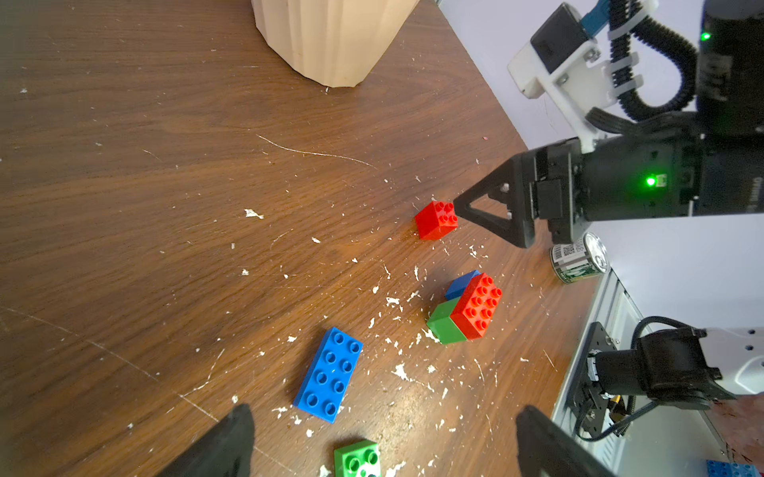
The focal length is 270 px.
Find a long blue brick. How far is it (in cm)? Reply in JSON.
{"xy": [319, 398], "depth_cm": 20.7}
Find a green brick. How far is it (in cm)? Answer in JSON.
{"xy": [356, 459], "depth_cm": 20.4}
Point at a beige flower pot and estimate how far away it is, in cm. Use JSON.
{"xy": [332, 37], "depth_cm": 28.3}
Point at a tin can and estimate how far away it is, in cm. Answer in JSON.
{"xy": [579, 260], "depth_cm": 45.9}
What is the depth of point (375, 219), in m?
0.319
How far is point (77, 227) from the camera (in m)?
0.184
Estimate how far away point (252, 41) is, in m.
0.314
